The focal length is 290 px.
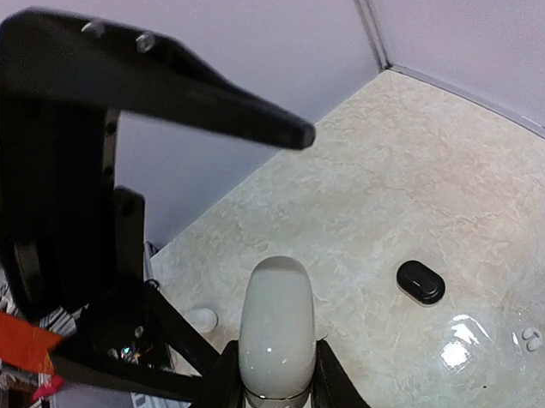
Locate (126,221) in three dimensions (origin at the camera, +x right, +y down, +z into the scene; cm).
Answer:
(-6.5, 0.8, 11.9)

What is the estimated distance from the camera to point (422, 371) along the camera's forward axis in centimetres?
26.3

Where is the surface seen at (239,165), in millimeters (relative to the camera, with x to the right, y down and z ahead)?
(-72, -84, 642)

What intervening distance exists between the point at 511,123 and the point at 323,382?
53.0cm

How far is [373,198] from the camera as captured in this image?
1.419ft

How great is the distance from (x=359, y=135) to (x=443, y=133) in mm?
159

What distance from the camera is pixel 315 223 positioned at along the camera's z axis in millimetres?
460

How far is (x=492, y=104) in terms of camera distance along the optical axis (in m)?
0.415

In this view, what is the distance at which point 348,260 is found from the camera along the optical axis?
1.299ft

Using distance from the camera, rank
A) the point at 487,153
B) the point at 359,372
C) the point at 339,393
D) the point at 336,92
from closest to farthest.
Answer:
the point at 339,393
the point at 359,372
the point at 487,153
the point at 336,92

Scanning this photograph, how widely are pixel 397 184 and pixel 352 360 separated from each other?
0.869 ft

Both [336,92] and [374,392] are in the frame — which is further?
[336,92]

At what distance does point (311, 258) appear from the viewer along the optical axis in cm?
42.5

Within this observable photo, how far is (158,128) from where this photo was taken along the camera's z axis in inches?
20.23

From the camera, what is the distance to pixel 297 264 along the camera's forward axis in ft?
0.312

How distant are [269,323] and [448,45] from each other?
0.595 metres

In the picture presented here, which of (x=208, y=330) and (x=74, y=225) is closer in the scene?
(x=74, y=225)

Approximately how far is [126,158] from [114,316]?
0.476m

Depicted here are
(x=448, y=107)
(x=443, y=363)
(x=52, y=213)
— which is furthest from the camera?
(x=448, y=107)

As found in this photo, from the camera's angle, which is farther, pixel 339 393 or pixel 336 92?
pixel 336 92

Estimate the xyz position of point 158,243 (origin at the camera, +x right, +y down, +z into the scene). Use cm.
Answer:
(-27.3, 9.3, 66.1)

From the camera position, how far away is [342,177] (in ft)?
1.596

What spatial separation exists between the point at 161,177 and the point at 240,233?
0.208m
